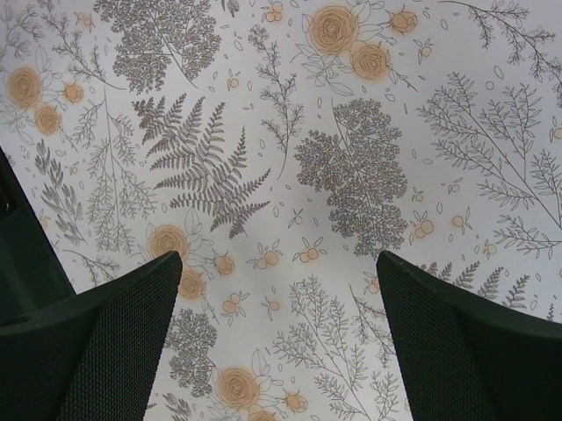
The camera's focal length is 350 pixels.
Pixel x=343, y=251 and pixel x=22, y=63 differ in depth, and the closer of them is pixel x=343, y=251.
The estimated depth of pixel x=385, y=76 from the camera is 277 millimeters.
Pixel x=167, y=78 has a depth from the camera of 310 millimeters.
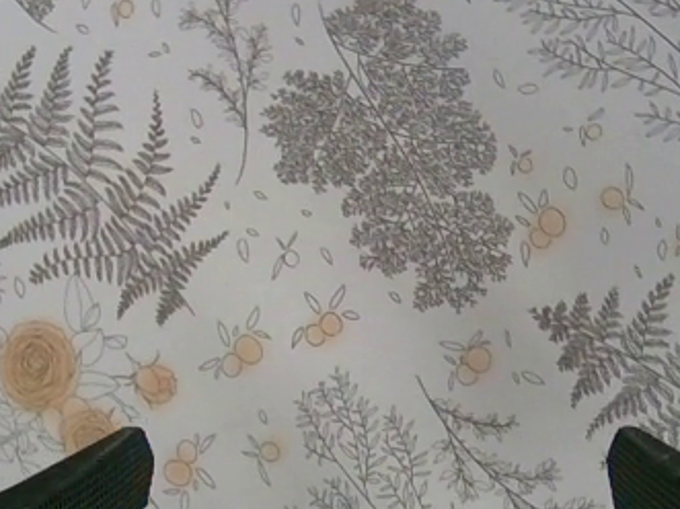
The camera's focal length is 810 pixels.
Pixel x=66, y=60 and pixel x=514, y=83 differ in depth, and the closer of them is pixel x=514, y=83.
The estimated depth of pixel x=572, y=7 from the camera is 316 millimeters.
Pixel x=654, y=1 has a depth from the camera of 308 millimeters.
